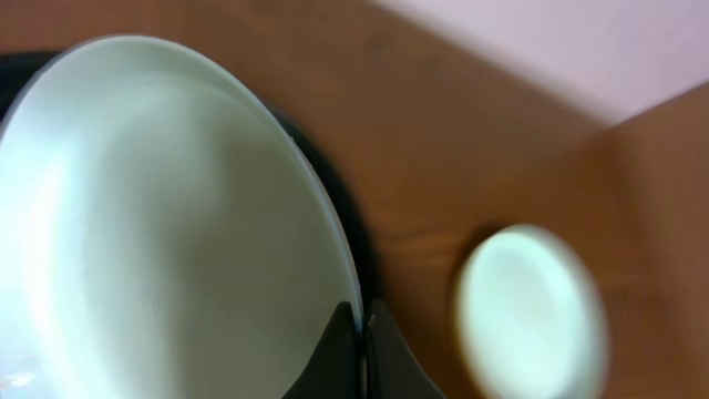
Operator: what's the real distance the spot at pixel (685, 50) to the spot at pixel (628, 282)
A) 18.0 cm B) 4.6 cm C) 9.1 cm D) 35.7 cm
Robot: D)
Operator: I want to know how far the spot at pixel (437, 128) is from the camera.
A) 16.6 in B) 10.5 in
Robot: A)
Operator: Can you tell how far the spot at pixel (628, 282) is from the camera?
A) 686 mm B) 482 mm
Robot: B)
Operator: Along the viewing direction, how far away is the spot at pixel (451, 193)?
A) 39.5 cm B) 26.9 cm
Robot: A)
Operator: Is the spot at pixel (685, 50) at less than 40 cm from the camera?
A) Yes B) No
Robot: B)
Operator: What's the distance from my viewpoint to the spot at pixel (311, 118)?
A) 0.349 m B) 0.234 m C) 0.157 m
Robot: A)
